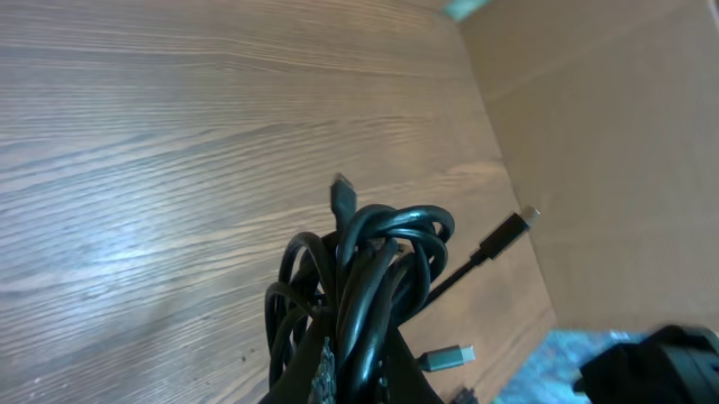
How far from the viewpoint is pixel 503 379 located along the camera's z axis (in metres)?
0.696

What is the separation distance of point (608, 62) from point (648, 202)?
0.950ft

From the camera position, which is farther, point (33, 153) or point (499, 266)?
point (499, 266)

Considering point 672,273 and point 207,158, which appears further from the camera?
point 672,273

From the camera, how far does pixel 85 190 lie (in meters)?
0.348

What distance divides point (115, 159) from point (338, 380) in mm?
390

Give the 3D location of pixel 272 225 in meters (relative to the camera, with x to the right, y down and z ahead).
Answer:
(-0.112, 0.029, 0.465)

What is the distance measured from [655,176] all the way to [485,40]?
47.3 centimetres

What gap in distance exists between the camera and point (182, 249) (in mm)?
390

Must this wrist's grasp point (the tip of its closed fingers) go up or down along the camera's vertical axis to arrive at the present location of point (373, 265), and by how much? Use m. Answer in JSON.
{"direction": "up", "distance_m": 0.018}

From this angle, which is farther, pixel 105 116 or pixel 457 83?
pixel 457 83

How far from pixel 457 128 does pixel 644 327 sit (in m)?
0.577

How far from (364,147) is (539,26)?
522 millimetres

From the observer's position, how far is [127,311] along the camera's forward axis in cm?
34.6

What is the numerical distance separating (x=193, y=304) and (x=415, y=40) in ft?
2.184

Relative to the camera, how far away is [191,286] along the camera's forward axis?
0.387m

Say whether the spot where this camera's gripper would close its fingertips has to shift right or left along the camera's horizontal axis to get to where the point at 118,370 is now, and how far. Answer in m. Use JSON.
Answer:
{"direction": "left", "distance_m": 0.221}

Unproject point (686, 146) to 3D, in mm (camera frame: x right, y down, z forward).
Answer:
(594, -102, 658)

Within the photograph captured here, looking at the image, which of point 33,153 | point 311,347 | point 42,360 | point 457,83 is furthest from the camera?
point 457,83

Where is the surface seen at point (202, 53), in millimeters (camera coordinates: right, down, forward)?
(-200, -189, 459)

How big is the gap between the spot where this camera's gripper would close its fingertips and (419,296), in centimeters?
4.0

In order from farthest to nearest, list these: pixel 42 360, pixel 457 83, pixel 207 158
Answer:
1. pixel 457 83
2. pixel 207 158
3. pixel 42 360

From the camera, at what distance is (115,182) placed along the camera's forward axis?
364 millimetres

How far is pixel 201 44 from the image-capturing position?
1.513 feet

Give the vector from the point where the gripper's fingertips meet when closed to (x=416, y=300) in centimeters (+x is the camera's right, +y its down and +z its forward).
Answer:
(2.1, 0.1, 3.5)

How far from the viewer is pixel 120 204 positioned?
364 millimetres

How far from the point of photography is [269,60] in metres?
0.522
